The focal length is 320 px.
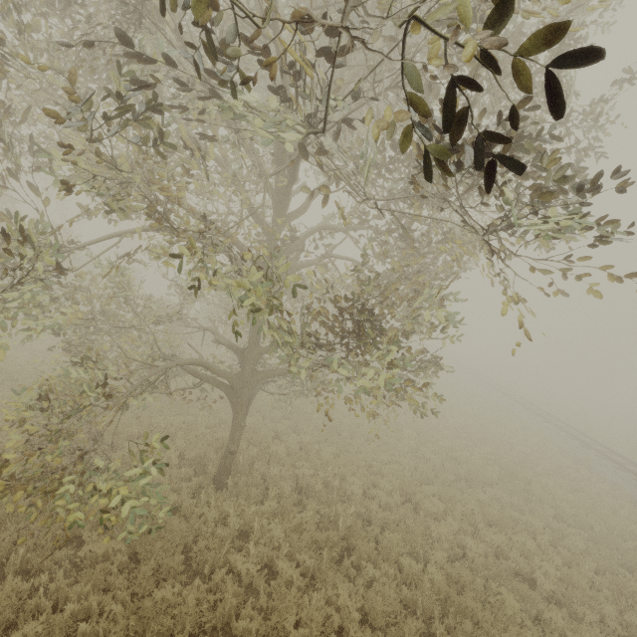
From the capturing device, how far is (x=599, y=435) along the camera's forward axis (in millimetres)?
23656

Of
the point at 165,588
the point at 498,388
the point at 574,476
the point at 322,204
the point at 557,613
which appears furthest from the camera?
the point at 498,388

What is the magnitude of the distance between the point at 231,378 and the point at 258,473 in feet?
11.3

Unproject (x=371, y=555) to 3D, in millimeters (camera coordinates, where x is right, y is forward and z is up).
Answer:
(1331, 7961, -5933)

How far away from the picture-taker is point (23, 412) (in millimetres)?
5113

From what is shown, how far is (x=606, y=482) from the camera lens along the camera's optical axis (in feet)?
51.5

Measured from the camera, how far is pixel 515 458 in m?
15.5

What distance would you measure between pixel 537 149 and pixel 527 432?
72.7 feet

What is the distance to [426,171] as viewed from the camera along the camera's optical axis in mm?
1781

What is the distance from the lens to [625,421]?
32562 millimetres

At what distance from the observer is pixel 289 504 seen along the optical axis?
868 cm

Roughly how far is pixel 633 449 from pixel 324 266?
27.5 m

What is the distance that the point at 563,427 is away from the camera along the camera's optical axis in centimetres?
2289

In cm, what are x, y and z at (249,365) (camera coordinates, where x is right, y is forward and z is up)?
(-192, 884, -131)

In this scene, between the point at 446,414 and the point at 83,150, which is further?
the point at 446,414

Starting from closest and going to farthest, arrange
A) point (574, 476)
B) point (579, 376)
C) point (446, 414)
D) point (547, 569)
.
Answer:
point (547, 569) < point (574, 476) < point (446, 414) < point (579, 376)

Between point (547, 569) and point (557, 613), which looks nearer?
point (557, 613)

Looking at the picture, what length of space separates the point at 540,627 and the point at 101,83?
16.1m

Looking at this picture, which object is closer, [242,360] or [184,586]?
[184,586]

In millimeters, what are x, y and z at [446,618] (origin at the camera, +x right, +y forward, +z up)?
(2740, 6824, -6430)

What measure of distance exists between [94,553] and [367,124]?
868 centimetres
